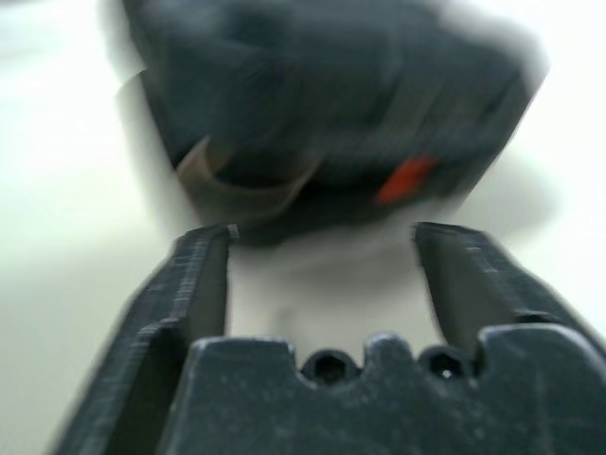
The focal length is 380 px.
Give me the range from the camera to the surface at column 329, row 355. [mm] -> 61mm
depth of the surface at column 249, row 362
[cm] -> 5.5cm
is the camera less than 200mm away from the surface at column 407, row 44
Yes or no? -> yes
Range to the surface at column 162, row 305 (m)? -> 0.063m
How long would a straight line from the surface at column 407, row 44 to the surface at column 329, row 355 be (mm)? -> 90mm
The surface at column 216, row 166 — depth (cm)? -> 11.0cm
